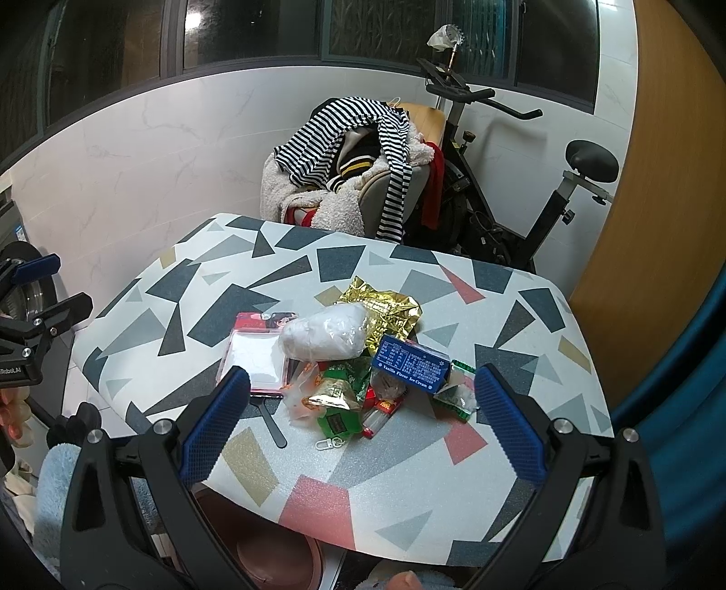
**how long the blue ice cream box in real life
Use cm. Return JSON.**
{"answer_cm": 8.6}

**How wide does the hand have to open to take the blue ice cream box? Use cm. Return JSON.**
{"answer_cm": 4.5}

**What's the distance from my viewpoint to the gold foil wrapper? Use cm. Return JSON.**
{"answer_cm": 43.1}

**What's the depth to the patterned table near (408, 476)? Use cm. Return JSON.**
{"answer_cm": 25.6}

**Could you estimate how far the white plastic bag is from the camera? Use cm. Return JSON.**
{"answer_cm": 30.9}

